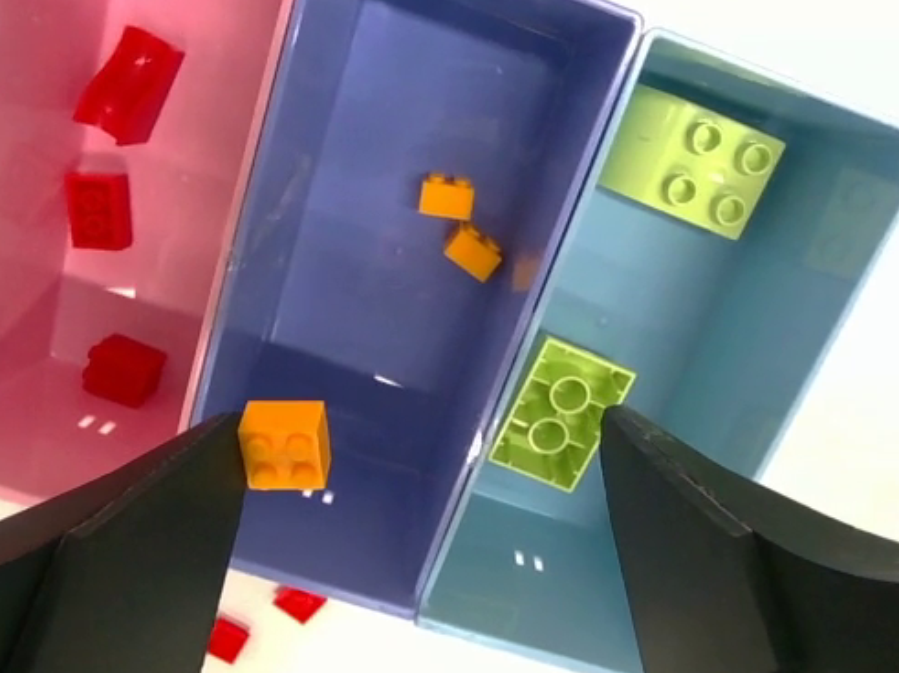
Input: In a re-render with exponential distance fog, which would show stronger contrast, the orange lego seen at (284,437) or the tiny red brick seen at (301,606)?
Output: the orange lego
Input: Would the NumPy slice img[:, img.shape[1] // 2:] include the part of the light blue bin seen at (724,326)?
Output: yes
